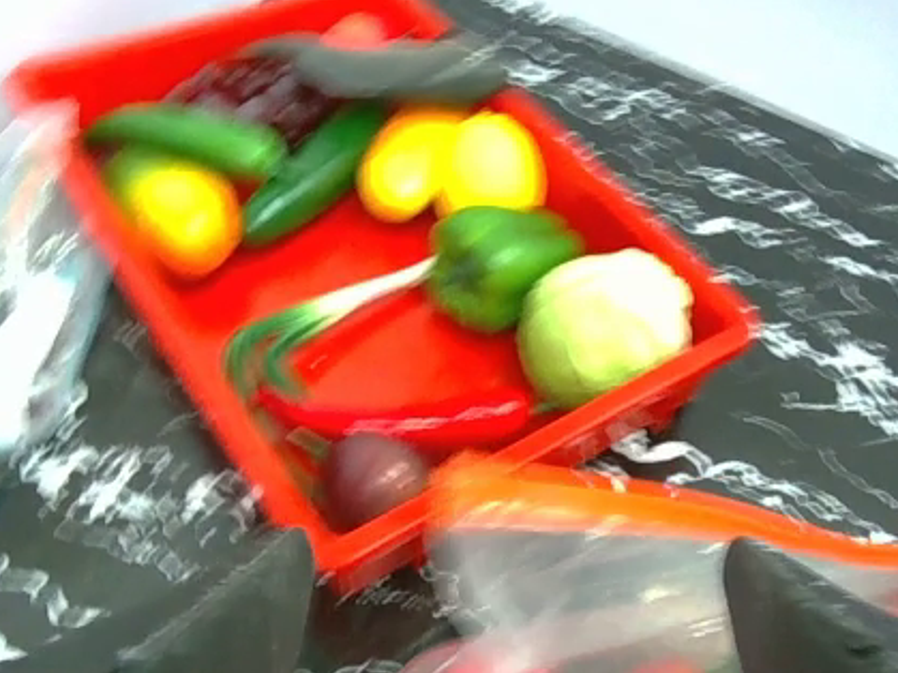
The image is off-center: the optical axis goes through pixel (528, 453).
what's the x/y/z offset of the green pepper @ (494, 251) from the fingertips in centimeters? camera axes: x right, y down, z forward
(-1.9, -14.1, 35.4)
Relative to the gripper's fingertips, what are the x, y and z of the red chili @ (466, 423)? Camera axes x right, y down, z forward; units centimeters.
(-3.4, -3.7, 33.0)
